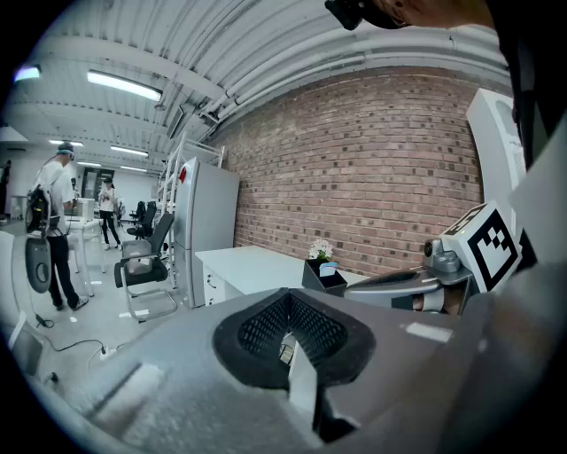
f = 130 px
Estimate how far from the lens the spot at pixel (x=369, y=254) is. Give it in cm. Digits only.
76
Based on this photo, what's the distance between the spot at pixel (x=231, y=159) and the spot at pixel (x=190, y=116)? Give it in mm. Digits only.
1175
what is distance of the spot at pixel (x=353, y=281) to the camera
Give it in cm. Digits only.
68
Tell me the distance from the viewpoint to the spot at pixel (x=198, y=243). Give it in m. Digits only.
1.11
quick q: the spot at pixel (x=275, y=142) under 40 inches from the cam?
no
